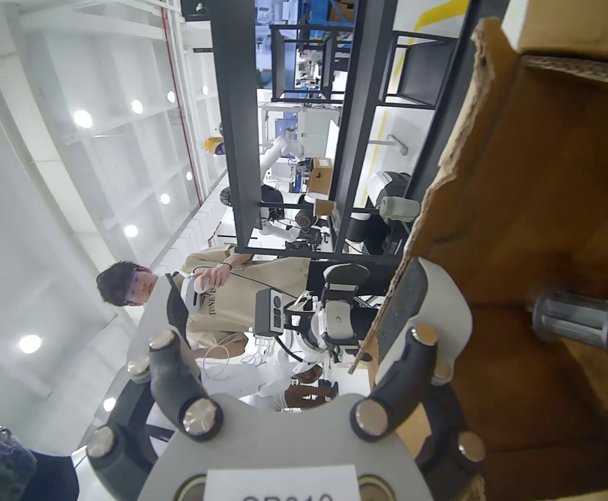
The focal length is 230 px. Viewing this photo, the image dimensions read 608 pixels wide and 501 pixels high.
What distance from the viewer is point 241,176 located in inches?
26.17

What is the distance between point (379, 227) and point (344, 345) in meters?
1.214

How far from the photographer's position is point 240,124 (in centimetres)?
62.2

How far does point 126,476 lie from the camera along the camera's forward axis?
5.6 cm

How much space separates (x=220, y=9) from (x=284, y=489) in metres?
0.707

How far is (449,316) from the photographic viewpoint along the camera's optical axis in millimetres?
79

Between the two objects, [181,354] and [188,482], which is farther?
[181,354]

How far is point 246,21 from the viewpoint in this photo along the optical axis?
0.614 m

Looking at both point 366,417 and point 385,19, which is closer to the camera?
point 366,417

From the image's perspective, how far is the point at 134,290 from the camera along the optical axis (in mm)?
834

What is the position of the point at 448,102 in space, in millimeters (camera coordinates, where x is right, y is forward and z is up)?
(497, 785, 505)

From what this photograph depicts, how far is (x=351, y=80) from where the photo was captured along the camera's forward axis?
28.81 inches

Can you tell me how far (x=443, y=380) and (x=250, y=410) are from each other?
0.062 m

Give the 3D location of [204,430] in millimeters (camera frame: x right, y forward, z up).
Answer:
(-26, 57, -47)

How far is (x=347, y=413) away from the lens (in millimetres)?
63

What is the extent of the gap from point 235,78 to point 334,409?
718mm

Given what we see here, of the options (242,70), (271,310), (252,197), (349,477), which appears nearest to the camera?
(349,477)

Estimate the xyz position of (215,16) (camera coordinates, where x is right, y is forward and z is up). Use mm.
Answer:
(-185, 448, 490)

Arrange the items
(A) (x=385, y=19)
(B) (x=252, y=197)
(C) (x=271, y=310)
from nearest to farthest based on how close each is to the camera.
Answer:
(C) (x=271, y=310) < (A) (x=385, y=19) < (B) (x=252, y=197)

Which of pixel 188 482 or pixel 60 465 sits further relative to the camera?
pixel 60 465

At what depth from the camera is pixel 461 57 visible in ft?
2.339
